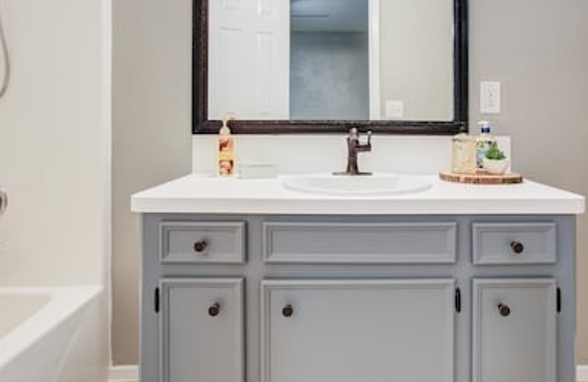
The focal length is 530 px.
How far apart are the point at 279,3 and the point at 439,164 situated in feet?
2.76

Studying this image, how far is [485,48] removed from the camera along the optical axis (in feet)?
6.31

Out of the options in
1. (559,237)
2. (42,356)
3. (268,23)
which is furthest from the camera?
(268,23)

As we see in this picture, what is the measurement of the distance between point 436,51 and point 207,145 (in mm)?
929

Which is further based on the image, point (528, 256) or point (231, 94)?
point (231, 94)

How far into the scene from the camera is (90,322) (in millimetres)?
1960

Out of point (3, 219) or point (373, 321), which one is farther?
point (3, 219)

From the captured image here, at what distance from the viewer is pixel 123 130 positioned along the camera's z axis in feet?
6.76

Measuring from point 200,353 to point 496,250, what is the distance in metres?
0.83

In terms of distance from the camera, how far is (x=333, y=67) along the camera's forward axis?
1919 mm

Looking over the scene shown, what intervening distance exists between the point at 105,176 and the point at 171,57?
1.65ft

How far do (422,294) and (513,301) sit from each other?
24 centimetres

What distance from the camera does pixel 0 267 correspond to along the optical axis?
2.04 meters

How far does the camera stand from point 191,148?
2043mm

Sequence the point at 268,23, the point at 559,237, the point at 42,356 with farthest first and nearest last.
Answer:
1. the point at 268,23
2. the point at 42,356
3. the point at 559,237

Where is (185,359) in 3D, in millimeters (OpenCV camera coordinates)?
(-283, 444, 1475)

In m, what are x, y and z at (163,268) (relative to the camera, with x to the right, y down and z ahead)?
(-0.34, 0.20, 1.47)

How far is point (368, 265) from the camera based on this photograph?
142 cm

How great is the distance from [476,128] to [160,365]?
1335mm

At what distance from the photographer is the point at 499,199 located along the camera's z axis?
1.36 m

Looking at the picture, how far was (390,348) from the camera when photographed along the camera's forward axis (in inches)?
56.3

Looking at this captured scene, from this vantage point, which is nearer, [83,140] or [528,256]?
[528,256]

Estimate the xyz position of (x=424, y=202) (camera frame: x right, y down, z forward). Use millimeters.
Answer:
(341, 29, 1369)
